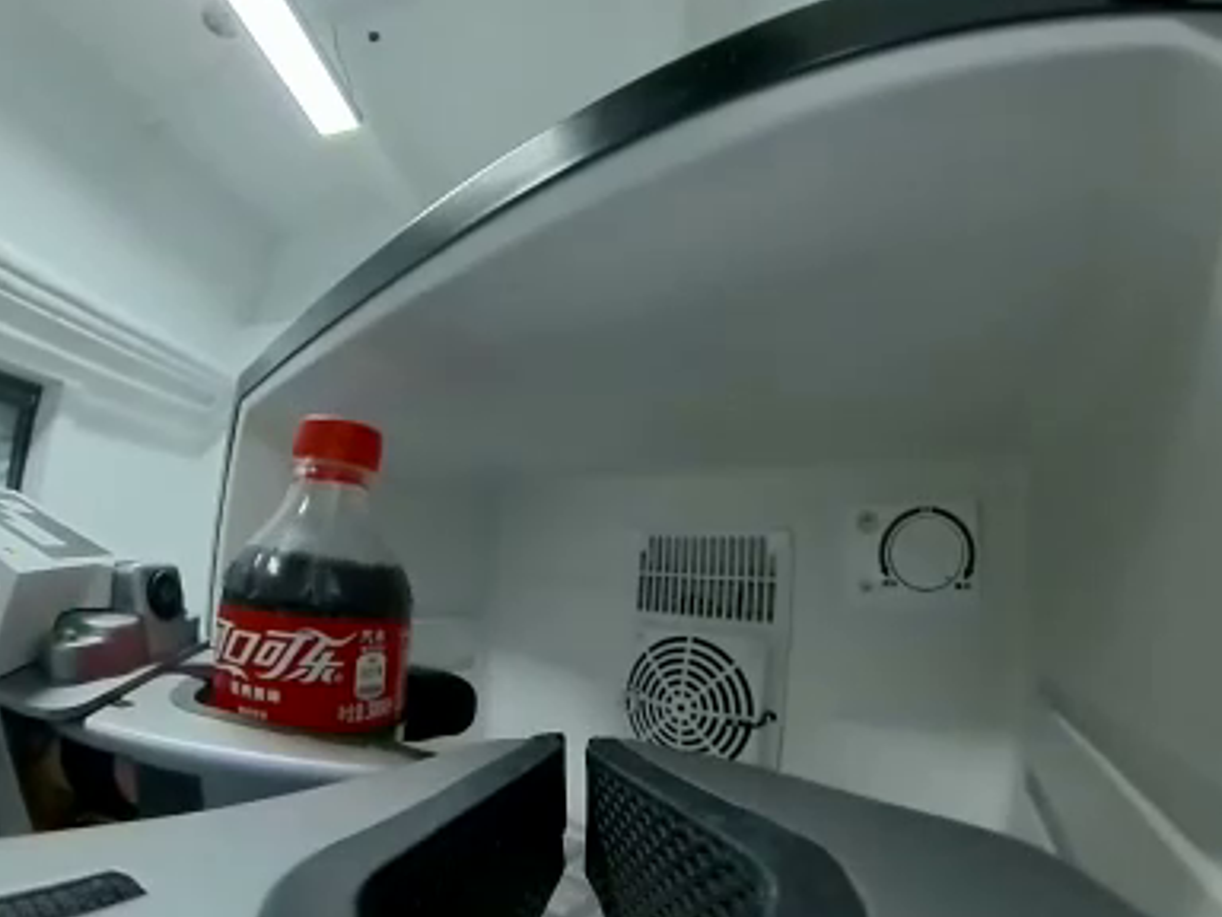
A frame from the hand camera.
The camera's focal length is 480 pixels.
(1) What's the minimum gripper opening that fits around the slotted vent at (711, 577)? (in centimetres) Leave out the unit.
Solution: 4.7
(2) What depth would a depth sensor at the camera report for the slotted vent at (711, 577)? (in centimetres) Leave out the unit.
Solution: 26.5
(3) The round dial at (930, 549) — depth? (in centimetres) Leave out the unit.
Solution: 19.3
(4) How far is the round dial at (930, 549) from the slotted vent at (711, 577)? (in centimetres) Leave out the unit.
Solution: 11.5
